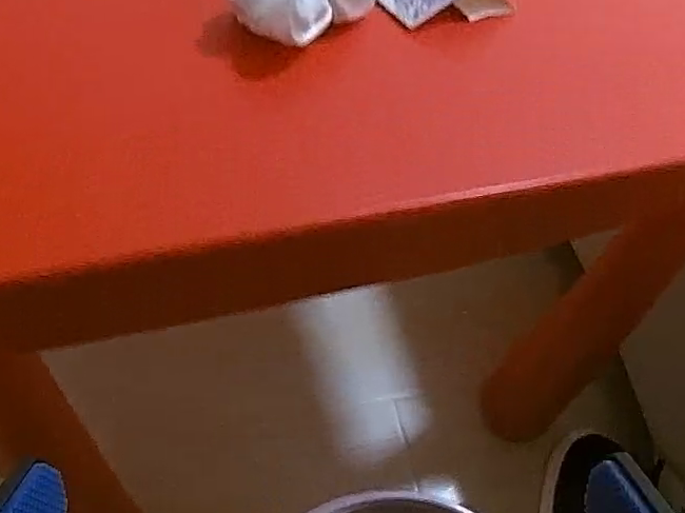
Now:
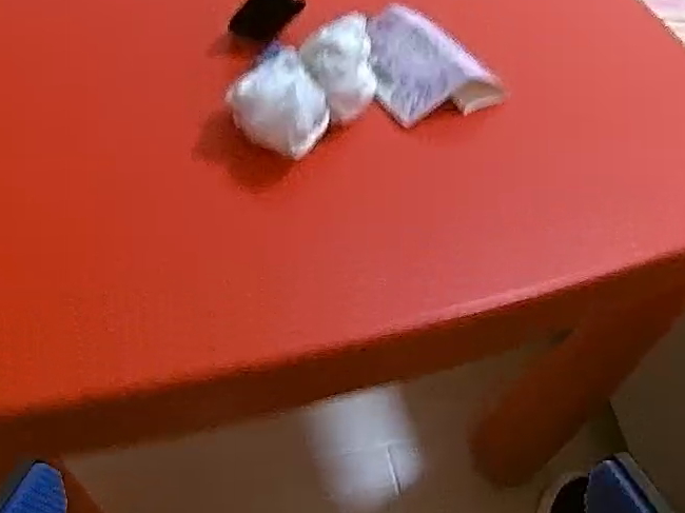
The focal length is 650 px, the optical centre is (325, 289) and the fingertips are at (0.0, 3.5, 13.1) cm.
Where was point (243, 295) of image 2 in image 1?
[243, 172]
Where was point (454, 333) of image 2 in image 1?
[460, 216]
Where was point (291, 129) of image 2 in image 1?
[294, 17]
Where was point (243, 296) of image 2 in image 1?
[243, 173]
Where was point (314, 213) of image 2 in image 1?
[317, 101]
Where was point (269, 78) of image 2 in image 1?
out of view
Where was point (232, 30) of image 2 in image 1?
out of view
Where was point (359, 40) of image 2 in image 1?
out of view
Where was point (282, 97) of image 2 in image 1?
out of view
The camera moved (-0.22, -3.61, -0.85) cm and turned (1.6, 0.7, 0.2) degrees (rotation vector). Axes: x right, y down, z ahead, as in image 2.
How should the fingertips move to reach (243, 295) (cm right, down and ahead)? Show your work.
In image 1: (243, 172)
Lens distortion: small
Without the rotation = (243, 172) rotated by (-1.6, -0.7, -0.2) degrees = (235, 191)
Parallax in y = 191 - 295 = -104 px
Pixels from centre = 191 - 289 = -98 px
Depth = (focal length · move down - pixels from centre · move ahead) / parallax = (650 · (-3.61) - (-98) · (-0.85)) / (-104) = (-2346.5 - 83.3) / (-104) = -2429.8 / (-104) = 23.4 cm
Right of the camera = (x - centre x) · depth / focal length = (243 - 325) · 23.4 / 650 = -3.0 cm
Down from the camera = (y - centre y) · depth / focal length = (295 - 289) · 23.4 / 650 = 0.2 cm
Offset = (right, down, depth) - fingertips = (-3.0, 0.2, 23.4) - (0.0, 3.5, 13.1) = (-3.0, -3.3, 10.3) cm
Between the fingers? no
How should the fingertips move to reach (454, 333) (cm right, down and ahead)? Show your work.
In image 1: (460, 216)
Lens distortion: small
Without the rotation = (460, 216) rotated by (-1.6, -0.7, -0.2) degrees = (451, 234)
Parallax in y = 234 - 333 = -99 px
Pixels from centre = 234 - 289 = -55 px
Depth = (focal length · move down - pixels from centre · move ahead) / parallax = (650 · (-3.61) - (-55) · (-0.85)) / (-99) = (-2346.5 - 46.75) / (-99) = -2393.25 / (-99) = 24.2 cm
Right of the camera = (x - centre x) · depth / focal length = (454 - 325) · 24.2 / 650 = 4.8 cm
Down from the camera = (y - centre y) · depth / focal length = (333 - 289) · 24.2 / 650 = 1.6 cm
Offset = (right, down, depth) - fingertips = (4.8, 1.6, 24.2) - (0.0, 3.5, 13.1) = (4.8, -1.9, 11.1) cm
Between the fingers? no
